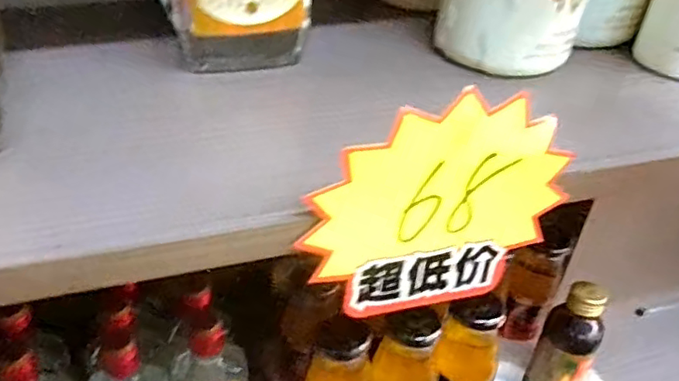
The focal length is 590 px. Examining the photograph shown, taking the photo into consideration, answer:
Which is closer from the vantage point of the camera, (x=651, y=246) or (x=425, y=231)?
(x=425, y=231)

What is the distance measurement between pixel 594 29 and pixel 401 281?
240mm

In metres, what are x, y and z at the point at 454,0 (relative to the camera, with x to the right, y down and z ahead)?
(0.067, -0.112, 0.364)

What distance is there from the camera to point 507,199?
271 millimetres

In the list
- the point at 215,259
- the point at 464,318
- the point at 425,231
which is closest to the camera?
the point at 215,259

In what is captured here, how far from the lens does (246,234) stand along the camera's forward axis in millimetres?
230

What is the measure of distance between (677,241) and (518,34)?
399 mm

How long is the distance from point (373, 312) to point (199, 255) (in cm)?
9.3

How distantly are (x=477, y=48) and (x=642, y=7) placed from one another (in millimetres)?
123

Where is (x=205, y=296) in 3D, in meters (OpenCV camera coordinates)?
(-0.103, 0.082, 0.443)

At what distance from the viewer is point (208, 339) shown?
0.415 meters

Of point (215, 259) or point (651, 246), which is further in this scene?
point (651, 246)

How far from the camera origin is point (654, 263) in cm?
64.4

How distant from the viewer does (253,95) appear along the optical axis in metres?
0.423

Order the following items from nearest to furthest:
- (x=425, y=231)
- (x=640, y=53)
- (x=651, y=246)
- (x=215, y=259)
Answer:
(x=215, y=259) → (x=425, y=231) → (x=640, y=53) → (x=651, y=246)

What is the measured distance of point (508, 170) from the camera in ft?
0.859

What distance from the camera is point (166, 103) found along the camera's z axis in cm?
39.4

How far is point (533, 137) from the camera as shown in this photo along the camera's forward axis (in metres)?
0.255

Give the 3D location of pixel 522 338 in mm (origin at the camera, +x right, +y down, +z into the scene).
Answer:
(174, 142, 574)

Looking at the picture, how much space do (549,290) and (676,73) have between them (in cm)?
24.2

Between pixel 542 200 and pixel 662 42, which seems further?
pixel 662 42

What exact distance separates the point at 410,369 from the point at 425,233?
0.769ft

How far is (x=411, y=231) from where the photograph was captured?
257mm
